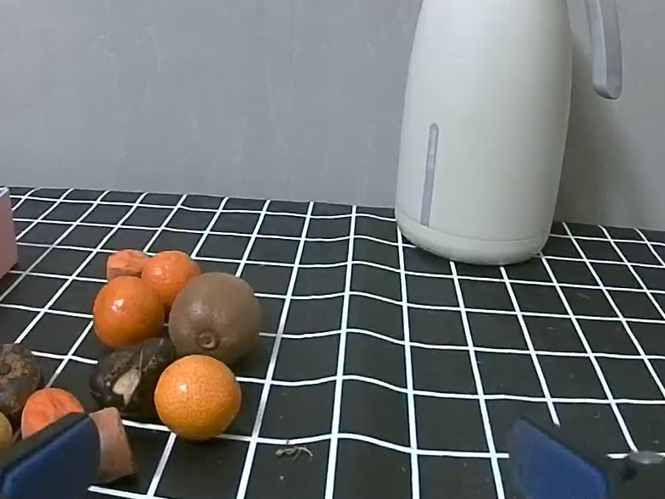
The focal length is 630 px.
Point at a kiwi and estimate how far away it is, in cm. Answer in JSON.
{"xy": [215, 313], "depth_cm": 33.1}
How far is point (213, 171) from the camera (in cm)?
61.5
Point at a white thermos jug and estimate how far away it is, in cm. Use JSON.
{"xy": [488, 84], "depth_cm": 41.5}
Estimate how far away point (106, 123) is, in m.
0.608
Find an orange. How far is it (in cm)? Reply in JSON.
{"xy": [196, 393], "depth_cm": 27.8}
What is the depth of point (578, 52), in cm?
51.0
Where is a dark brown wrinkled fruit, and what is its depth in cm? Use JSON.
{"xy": [125, 378], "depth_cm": 29.0}
